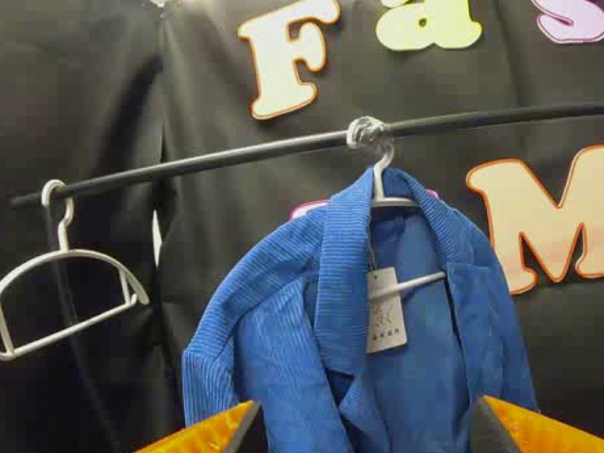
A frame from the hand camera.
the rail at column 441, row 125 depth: 36.8 centimeters
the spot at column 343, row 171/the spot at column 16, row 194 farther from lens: The spot at column 343, row 171
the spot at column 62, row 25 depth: 66.3 centimeters
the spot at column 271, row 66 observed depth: 92.4 centimeters
